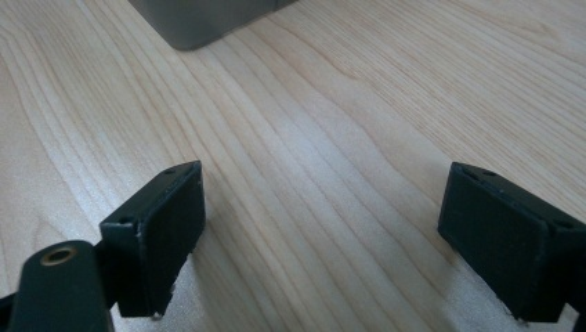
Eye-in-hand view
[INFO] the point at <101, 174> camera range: 12.4 cm
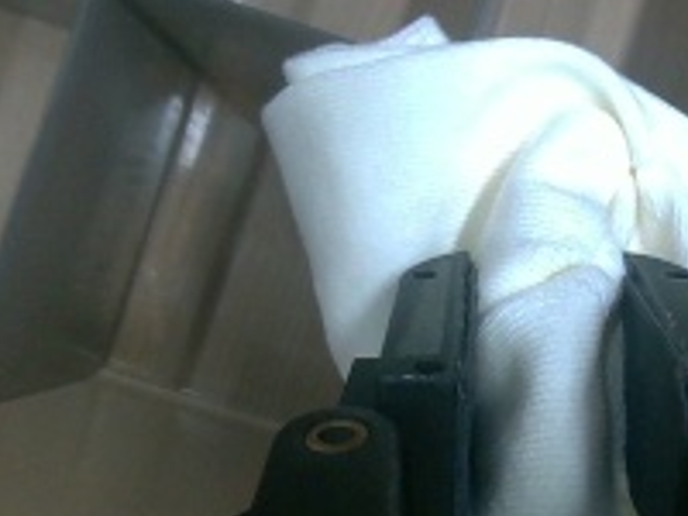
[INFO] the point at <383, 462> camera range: 6.7 cm
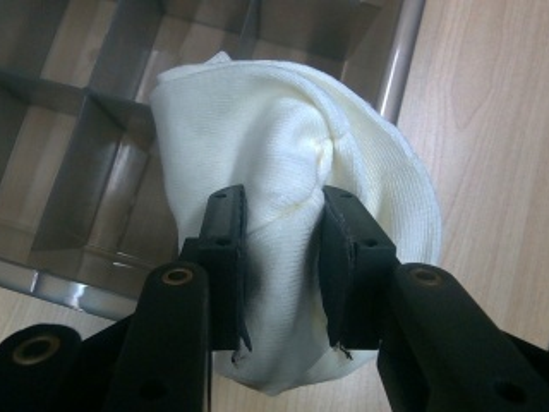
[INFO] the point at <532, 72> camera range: 22.8 cm
